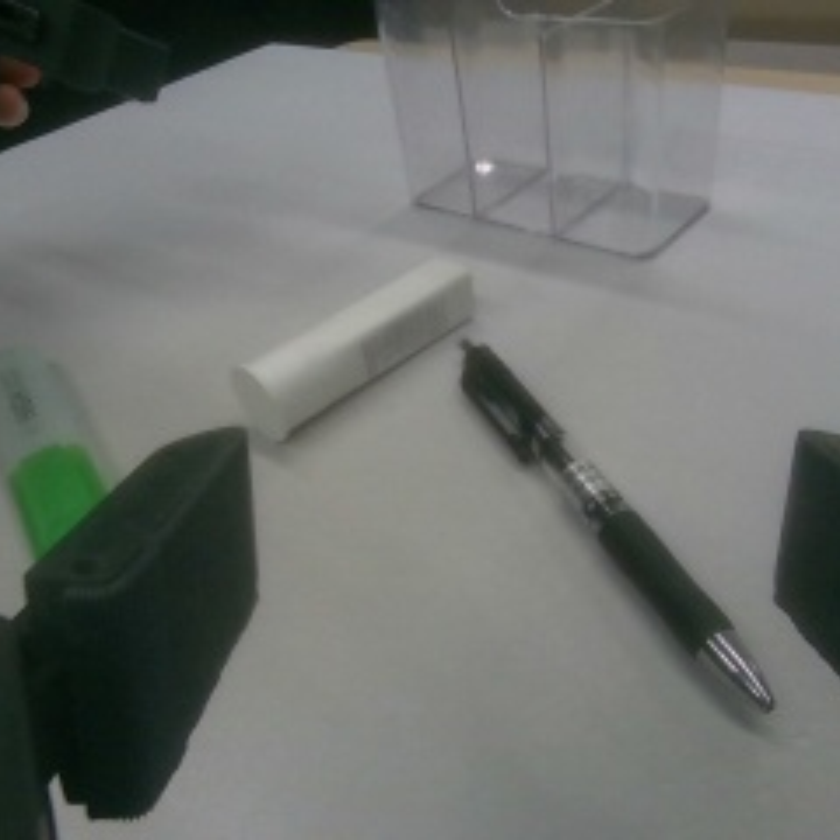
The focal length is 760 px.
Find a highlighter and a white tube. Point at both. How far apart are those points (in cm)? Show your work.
Highlighter: pixel (33, 418), depth ≈ 24.4 cm
White tube: pixel (407, 313), depth ≈ 25.5 cm
Offset in the image plane ≈ 12.5 cm
Depth offset = 25.5 − 24.4 = 1.1 cm
Total distance = √(offset in the image plane² + depth offset²) = √(12.5² + 1.1²) = 12.5 cm
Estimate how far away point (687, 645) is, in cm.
16.1
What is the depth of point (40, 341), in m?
0.310
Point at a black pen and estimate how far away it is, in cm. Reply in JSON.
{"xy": [691, 617], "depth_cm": 16.2}
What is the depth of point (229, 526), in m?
0.087
